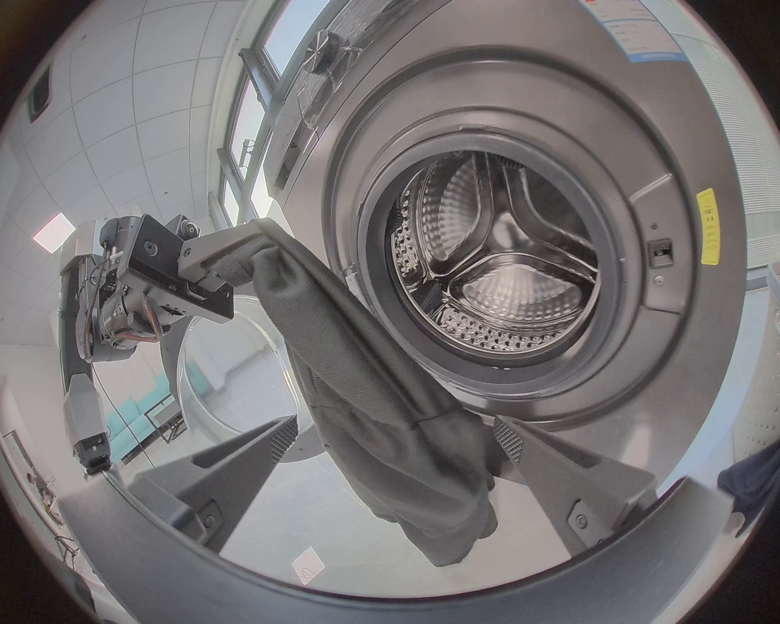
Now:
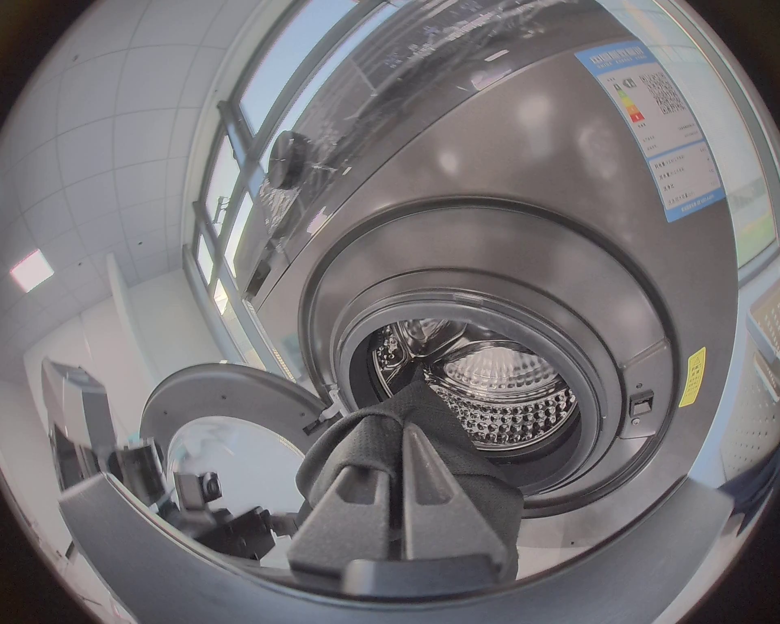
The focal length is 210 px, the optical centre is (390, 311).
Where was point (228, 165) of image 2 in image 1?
[253, 109]
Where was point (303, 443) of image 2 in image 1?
hidden
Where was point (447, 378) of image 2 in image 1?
[465, 300]
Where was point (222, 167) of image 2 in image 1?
[246, 112]
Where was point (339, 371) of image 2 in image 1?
[357, 243]
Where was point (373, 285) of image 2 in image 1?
[393, 139]
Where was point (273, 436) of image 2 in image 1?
hidden
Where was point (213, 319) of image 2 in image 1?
hidden
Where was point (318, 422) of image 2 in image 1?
hidden
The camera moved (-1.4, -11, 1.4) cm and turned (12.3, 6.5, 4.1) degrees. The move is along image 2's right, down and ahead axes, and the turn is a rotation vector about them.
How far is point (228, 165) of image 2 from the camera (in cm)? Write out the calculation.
Match in image 1: (253, 109)
Lens distortion: too large to triangulate
Estimated depth ≈ 139.9 cm
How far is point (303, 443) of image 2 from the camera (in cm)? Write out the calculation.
Match in image 1: hidden, so can't triangulate
Estimated depth ≈ 29.3 cm
